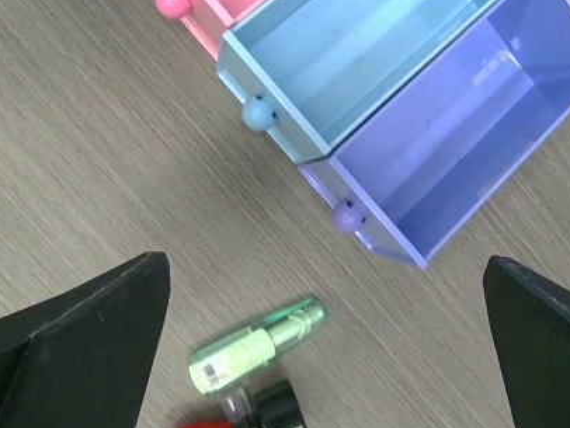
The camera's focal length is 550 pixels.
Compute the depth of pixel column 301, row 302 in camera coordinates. It's roughly 33.4 cm from the lens.
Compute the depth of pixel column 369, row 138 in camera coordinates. It's roughly 34.2 cm from the lens.
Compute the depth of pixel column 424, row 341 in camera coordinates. It's roughly 35.3 cm from the lens.
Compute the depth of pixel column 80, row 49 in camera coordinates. It's roughly 31.6 cm from the lens.
